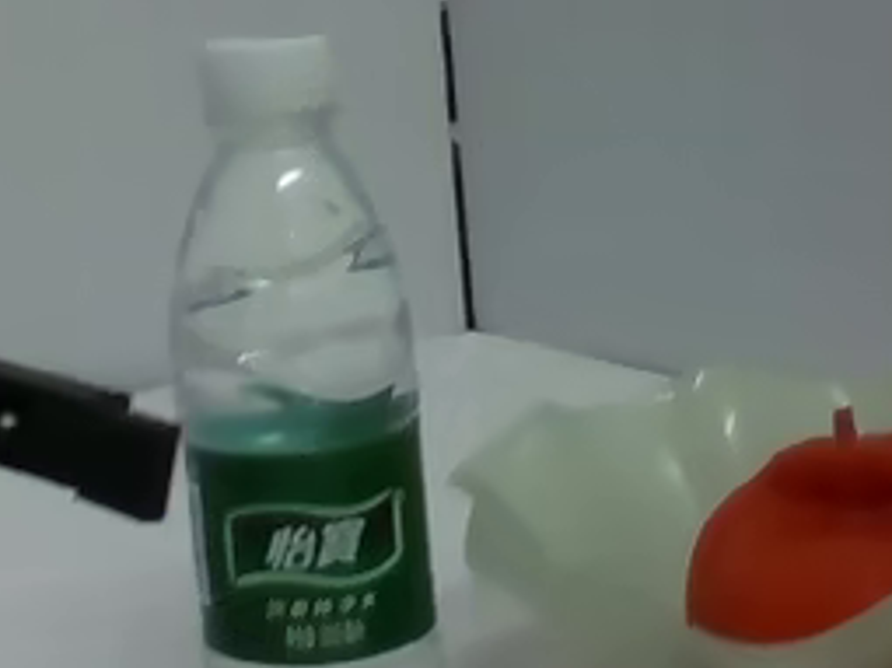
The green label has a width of 55 mm.
